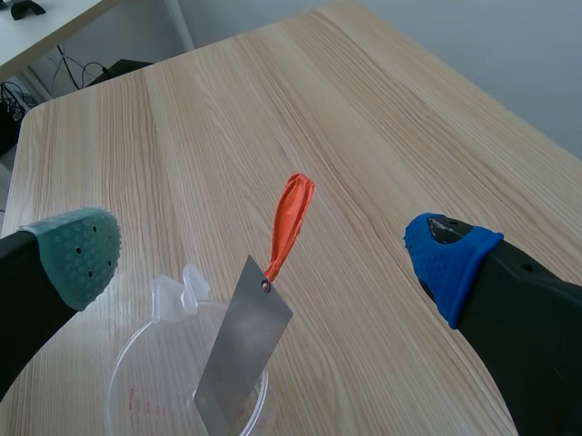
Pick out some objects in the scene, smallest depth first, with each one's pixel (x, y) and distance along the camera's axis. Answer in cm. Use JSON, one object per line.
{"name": "black plastic object", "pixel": [524, 322], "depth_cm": 7.3}
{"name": "black plastic object", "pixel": [34, 311], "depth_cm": 8.3}
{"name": "orange ribbon", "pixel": [295, 199], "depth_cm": 15.9}
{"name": "metal scraper blade", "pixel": [256, 317], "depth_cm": 19.0}
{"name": "clear plastic measuring cup", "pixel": [151, 388], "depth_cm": 28.2}
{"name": "black plastic object", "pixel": [124, 66], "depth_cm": 116.6}

